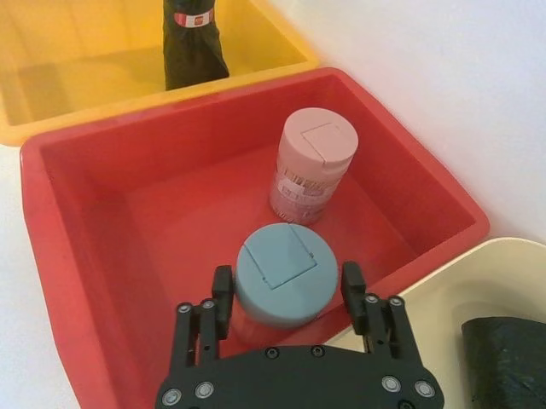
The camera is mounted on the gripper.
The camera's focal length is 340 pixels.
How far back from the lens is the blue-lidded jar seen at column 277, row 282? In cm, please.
Close to 15.5 centimetres.

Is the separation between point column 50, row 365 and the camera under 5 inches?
No

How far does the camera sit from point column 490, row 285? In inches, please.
I'd say 9.1 inches.

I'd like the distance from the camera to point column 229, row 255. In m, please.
Close to 0.244 metres.

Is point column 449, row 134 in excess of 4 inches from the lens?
Yes

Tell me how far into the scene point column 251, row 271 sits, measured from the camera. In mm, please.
Roughly 157 millimetres.

